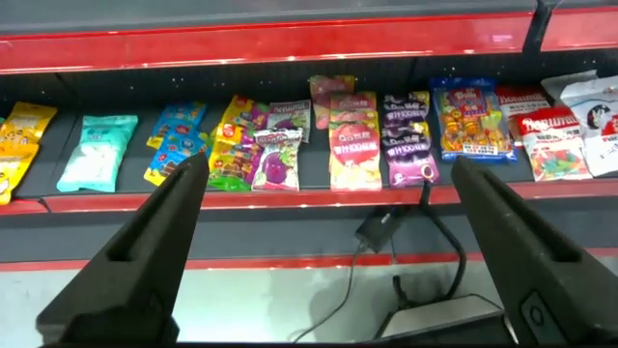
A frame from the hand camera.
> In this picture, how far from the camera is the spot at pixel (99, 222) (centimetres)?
It's 112 centimetres away.
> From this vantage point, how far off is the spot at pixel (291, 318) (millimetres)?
Its depth is about 1047 millimetres.
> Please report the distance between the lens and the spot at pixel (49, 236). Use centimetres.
Roughly 110 centimetres from the viewpoint.
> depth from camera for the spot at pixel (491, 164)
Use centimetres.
It's roughly 70 centimetres from the lens.
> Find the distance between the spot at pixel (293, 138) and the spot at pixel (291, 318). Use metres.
Close to 0.64 metres.
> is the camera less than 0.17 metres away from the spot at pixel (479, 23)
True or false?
False.
